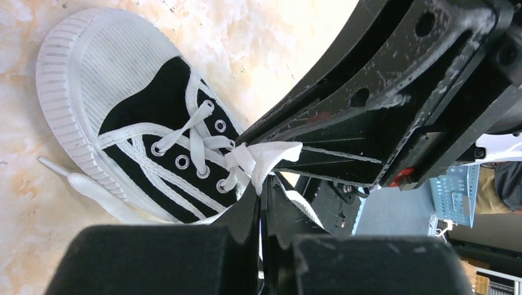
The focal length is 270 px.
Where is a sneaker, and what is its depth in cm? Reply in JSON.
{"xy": [146, 127], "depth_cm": 15.5}
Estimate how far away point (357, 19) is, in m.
0.117
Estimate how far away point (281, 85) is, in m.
0.307
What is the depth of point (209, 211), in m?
0.169
